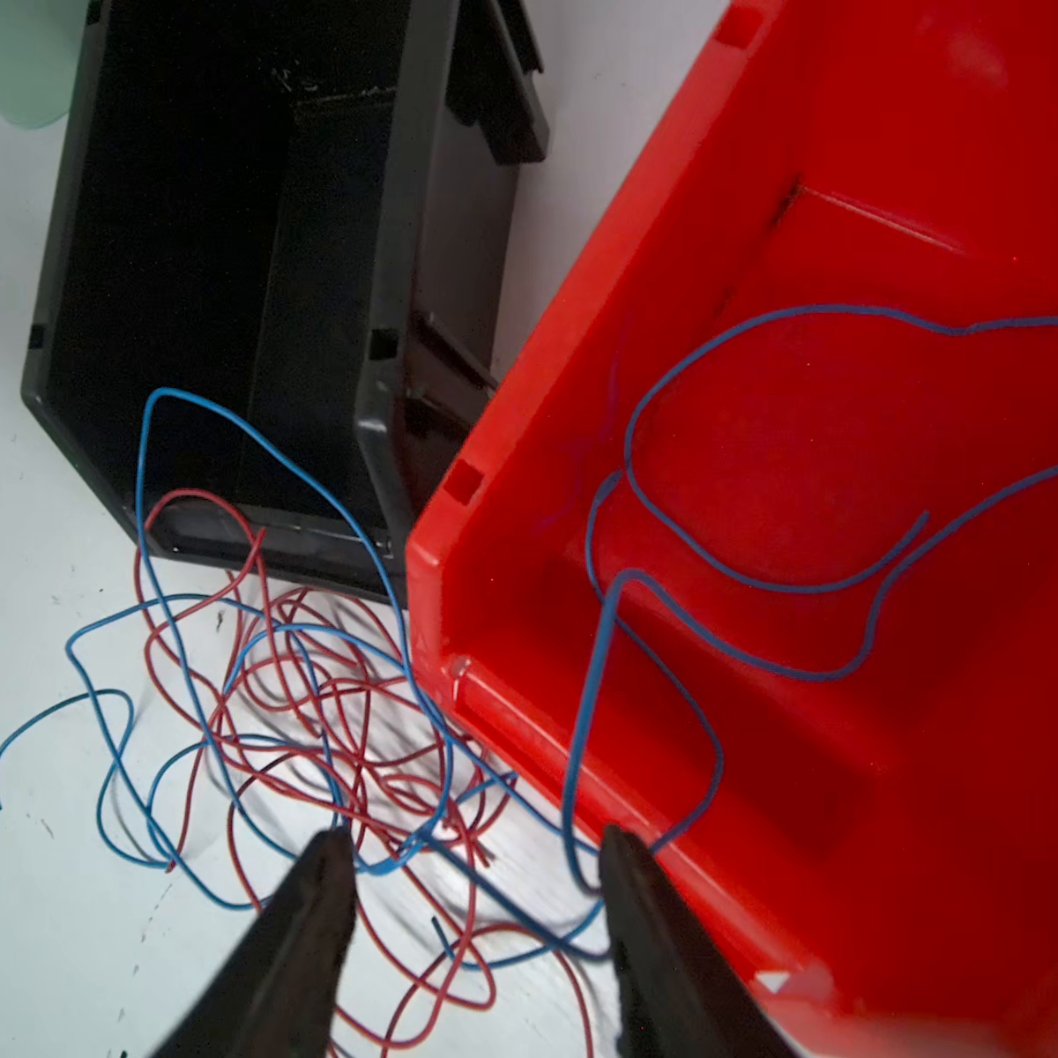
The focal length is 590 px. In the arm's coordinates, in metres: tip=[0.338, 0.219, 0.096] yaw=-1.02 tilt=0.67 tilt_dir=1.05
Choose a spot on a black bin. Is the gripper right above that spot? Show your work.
Black bin: pixel (295, 145)
Where the gripper would land: (545, 772)
Error right in the image ≈ -0.105 m
Error up in the image ≈ 0.203 m
Image right, in the arm's axes = (cos(yaw), sin(yaw)) = (cos(-1.02), sin(-1.02)) = (0.523, -0.852)
Image up, in the arm's axes = (-sin(yaw), cos(yaw)) = (0.852, 0.523)
Move = error right · image right + error up · image up = -0.105 · (0.523, -0.852) + 0.203 · (0.852, 0.523) = (0.118, 0.196) m
Target = tip + move = (0.338, 0.219) + (0.118, 0.196) = (0.456, 0.415) m
Distance to move = √(0.118² + 0.196²) = 0.229 m
Lined up (within 0.02 m)? 0.229 ≥ 0.02, so no
